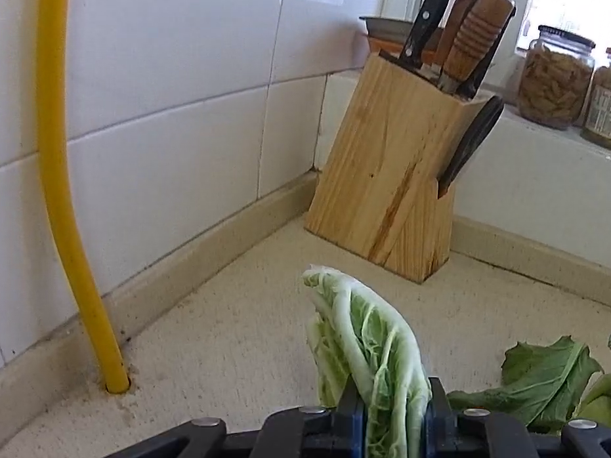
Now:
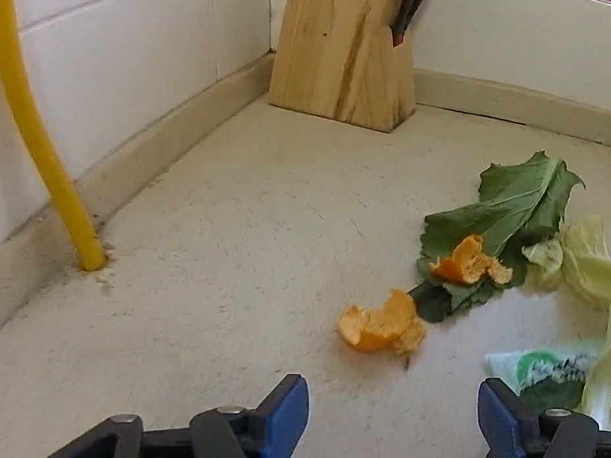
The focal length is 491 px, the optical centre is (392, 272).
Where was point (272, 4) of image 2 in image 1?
[322, 122]
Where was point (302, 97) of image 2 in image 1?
[339, 229]
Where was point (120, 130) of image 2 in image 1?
[155, 246]
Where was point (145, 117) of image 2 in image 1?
[182, 233]
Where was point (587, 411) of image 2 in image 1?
out of view
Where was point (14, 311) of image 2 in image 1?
[32, 416]
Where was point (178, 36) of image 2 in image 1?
[226, 153]
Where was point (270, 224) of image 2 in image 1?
[294, 377]
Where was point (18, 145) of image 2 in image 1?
[52, 256]
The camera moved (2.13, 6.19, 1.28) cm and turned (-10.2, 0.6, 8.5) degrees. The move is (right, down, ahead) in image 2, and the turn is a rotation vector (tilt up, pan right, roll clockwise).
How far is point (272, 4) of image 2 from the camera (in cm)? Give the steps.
Same point in image 1: (322, 122)
Lens distortion: too large to triangulate
Depth ≈ 53.7 cm
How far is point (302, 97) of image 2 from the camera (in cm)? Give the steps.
Same point in image 1: (339, 229)
Lens distortion: too large to triangulate
Depth ≈ 51.1 cm
